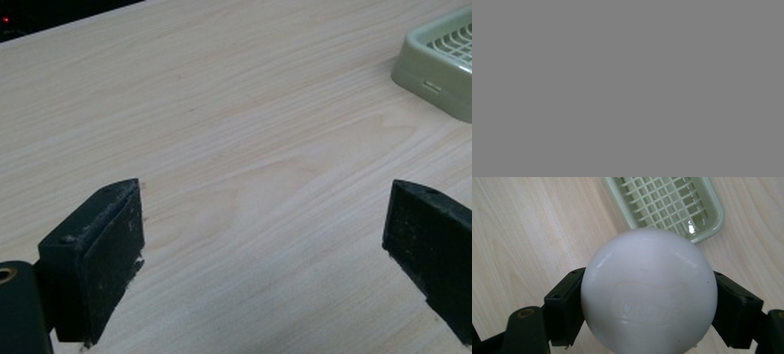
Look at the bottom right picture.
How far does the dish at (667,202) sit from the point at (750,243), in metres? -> 0.106 metres.
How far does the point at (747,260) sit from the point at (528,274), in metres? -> 0.251 metres.
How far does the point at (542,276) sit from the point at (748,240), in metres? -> 0.238 metres.
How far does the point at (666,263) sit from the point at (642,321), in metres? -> 0.027 metres.
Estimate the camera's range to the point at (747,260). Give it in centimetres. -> 17.9 centimetres.
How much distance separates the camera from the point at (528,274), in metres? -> 0.185 metres.
